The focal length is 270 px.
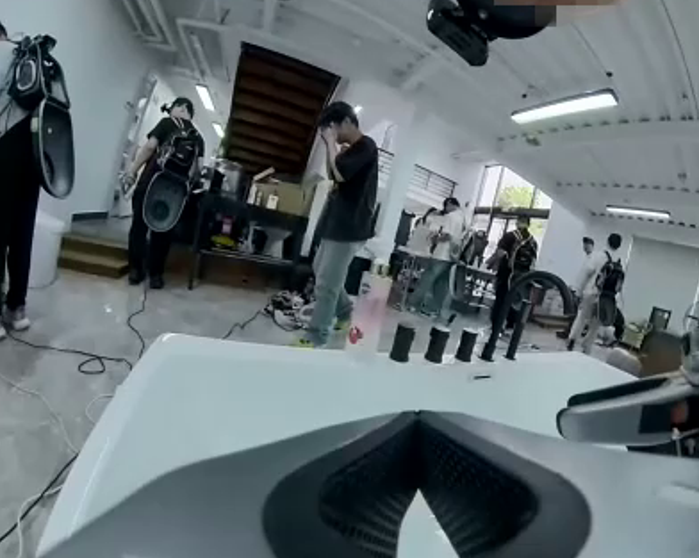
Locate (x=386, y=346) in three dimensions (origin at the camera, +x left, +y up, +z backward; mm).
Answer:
(-298, -582, -2236)

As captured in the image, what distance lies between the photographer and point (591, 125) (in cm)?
217.0

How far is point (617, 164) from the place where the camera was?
8.341 ft

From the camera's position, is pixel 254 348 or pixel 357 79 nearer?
pixel 254 348

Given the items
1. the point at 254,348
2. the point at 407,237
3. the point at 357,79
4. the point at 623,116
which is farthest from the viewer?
the point at 407,237

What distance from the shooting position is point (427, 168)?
4576 mm

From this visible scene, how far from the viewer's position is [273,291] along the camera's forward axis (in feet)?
10.25

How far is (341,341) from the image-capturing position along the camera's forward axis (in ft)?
7.02

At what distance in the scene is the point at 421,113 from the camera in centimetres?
318.2

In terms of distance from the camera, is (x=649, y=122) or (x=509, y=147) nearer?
(x=649, y=122)

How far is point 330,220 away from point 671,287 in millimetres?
6666

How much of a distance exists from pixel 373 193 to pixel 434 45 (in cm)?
216.3

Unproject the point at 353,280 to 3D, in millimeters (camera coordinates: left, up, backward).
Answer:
(-46, -19, -2977)

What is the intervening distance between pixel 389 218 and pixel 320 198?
0.92m

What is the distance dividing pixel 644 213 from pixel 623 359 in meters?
3.59

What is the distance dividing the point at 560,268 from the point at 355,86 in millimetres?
4817

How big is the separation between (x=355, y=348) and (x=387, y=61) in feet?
11.82

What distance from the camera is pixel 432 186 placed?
183.65 inches

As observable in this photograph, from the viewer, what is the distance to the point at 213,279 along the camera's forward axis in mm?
3000

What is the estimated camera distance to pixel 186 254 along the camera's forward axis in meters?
2.81

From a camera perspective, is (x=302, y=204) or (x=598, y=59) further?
(x=302, y=204)

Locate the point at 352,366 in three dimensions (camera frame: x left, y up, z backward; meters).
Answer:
(-0.001, -0.188, -0.568)

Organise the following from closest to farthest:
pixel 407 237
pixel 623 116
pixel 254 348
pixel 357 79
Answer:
pixel 254 348 < pixel 623 116 < pixel 357 79 < pixel 407 237
